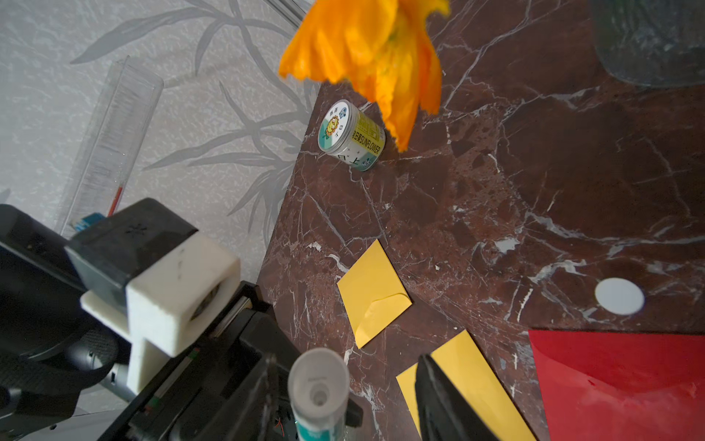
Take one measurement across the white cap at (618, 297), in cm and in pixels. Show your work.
Physical size ≈ 2.4 cm
Endpoints: (611, 312), (627, 280)
Apparent size = √((627 - 611)² + (312 - 280)²) = 36 px
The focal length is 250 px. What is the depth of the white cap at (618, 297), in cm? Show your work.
Distance from the camera = focal length × physical size / apparent size = 250 × 2.4 / 36 = 16.7 cm
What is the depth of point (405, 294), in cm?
32.7
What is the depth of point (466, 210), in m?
0.295
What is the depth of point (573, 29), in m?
0.257
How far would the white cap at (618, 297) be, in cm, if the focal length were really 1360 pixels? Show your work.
Distance from the camera = focal length × physical size / apparent size = 1360 × 2.4 / 36 = 90.7 cm
